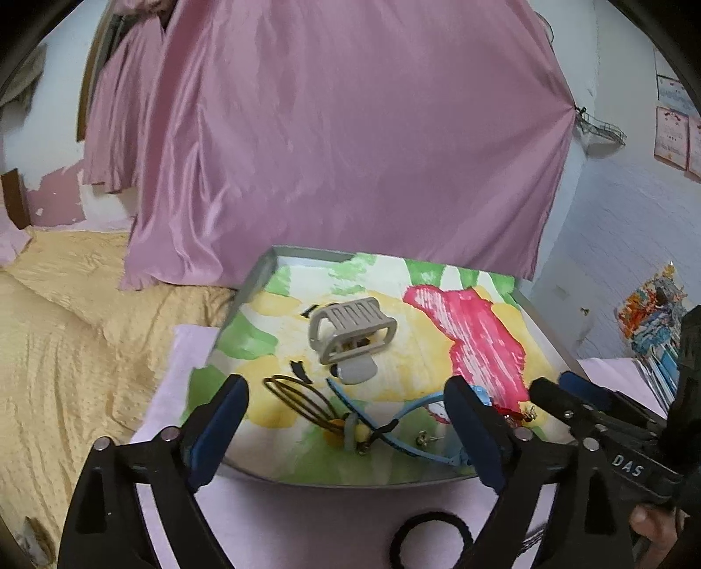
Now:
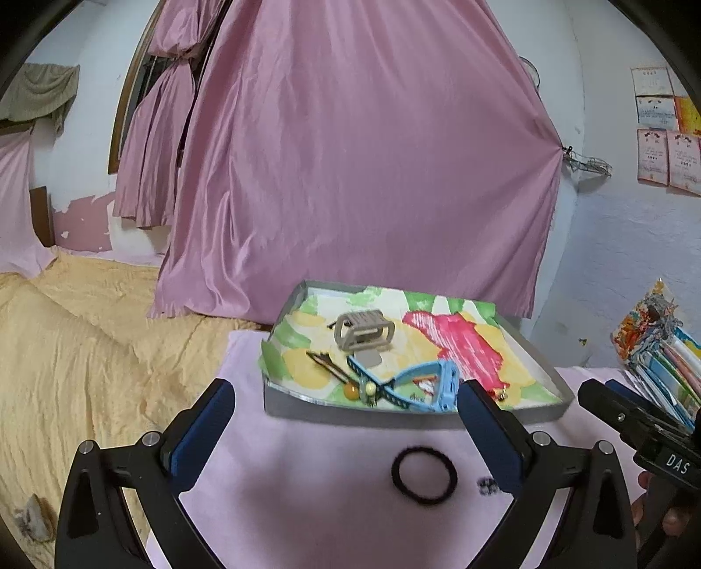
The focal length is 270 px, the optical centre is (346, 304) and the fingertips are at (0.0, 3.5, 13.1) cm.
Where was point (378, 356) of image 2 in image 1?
[372, 363]
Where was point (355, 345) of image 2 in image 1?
[339, 353]
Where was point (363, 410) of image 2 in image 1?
[349, 488]
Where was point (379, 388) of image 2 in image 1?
[373, 432]
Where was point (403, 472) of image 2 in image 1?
[405, 553]
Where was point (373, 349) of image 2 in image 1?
[364, 354]
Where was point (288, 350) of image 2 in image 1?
[242, 364]
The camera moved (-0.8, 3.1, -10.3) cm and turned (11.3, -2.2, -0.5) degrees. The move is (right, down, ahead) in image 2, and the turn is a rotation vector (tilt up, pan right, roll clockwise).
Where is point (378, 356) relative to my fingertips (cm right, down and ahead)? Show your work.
In image 1: (372, 363)
Lens distortion: small
With the camera's turn undone = (372, 363) rotated by (-11.3, 2.2, 0.5) degrees = (384, 423)
Disparity in y = 423 − 356 = 67 px
Pixels from centre = 423 − 304 = 119 px
Depth = (focal length × move down − pixels from centre × move ahead) ÷ disparity = (270 × 3.1 − 119 × (-10.3)) ÷ 67 = (837 − (-1225.7)) ÷ 67 = 2062.7 ÷ 67 = 30.8 cm
Right of the camera = (x − centre x) × depth ÷ focal length = (378 − 346) × 30.8 ÷ 270 = 3.7 cm
Down from the camera = (y − centre y) × depth ÷ focal length = (356 − 304) × 30.8 ÷ 270 = 5.9 cm
Offset = (right, down, depth) − fingertips = (3.7, 5.9, 30.8) − (0.0, 3.5, 13.1) = (3.7, 2.4, 17.7) cm
Between the fingers? no
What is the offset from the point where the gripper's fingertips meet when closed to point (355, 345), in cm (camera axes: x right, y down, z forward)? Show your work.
In image 1: (339, 353)
Lens distortion: small
With the camera's turn undone = (339, 353) rotated by (-11.3, 2.2, 0.5) degrees = (349, 411)
Disparity in y = 411 − 345 = 66 px
Pixels from centre = 411 − 304 = 107 px
Depth = (focal length × move down − pixels from centre × move ahead) ÷ disparity = (270 × 3.1 − 107 × (-10.3)) ÷ 66 = (837 − (-1102.1)) ÷ 66 = 1939.1 ÷ 66 = 29.4 cm
Right of the camera = (x − centre x) × depth ÷ focal length = (355 − 346) × 29.4 ÷ 270 = 1.0 cm
Down from the camera = (y − centre y) × depth ÷ focal length = (345 − 304) × 29.4 ÷ 270 = 4.5 cm
Offset = (right, down, depth) − fingertips = (1.0, 4.5, 29.4) − (0.0, 3.5, 13.1) = (1.0, 1.0, 16.3) cm
Between the fingers? no
